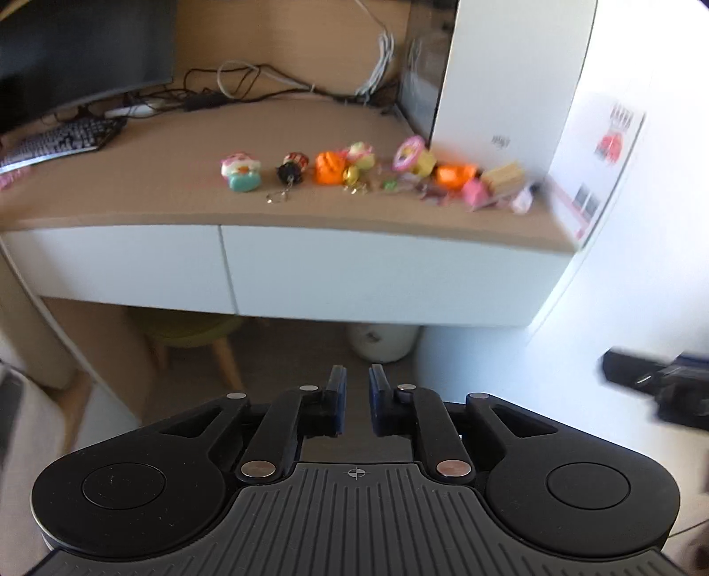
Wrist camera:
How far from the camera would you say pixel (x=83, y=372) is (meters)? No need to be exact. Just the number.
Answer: 0.64
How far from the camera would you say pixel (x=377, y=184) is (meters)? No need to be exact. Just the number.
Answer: 0.42
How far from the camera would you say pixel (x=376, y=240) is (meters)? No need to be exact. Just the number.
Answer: 0.39
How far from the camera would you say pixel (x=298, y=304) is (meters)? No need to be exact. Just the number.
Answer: 0.46
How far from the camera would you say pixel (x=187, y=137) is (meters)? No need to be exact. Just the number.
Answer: 0.53
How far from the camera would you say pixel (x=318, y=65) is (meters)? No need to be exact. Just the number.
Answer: 0.69
